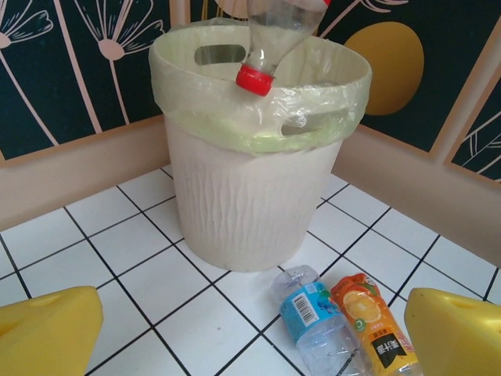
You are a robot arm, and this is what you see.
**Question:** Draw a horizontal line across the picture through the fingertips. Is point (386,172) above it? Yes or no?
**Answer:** yes

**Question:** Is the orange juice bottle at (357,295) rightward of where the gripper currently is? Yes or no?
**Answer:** yes

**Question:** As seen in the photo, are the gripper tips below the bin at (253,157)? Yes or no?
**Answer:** yes

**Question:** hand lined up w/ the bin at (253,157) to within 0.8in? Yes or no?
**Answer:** no

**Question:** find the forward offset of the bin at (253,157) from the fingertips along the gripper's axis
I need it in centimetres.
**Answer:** 23.7cm

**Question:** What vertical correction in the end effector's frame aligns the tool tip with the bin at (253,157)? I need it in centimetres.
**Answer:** down: 4.1cm

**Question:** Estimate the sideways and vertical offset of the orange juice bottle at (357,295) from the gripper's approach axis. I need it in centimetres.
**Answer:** right: 13.7cm, down: 22.6cm

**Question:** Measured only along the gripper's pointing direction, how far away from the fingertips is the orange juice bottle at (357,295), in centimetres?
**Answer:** 22.7cm

